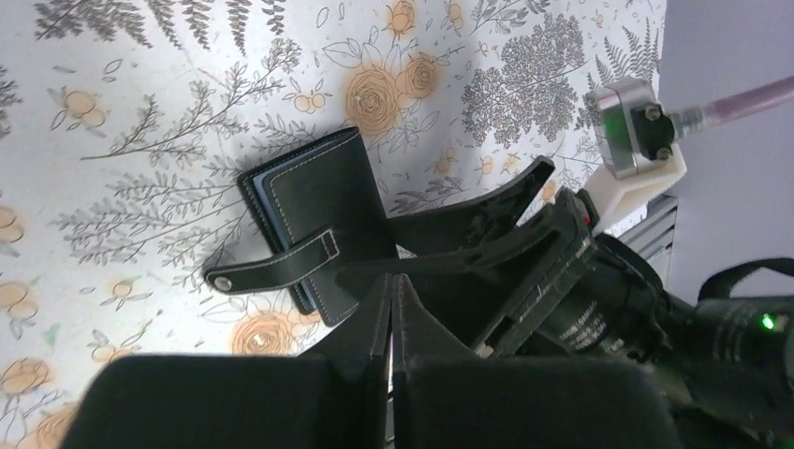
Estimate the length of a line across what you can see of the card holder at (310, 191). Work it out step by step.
Physical span ≈ 10.7 cm
Edge pixels: (290, 293), (348, 128)
Apparent span = √((348 − 290)² + (293 − 128)²) = 175 px
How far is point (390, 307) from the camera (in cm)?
10.7
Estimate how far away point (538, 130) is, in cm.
36.1
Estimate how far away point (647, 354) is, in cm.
20.0
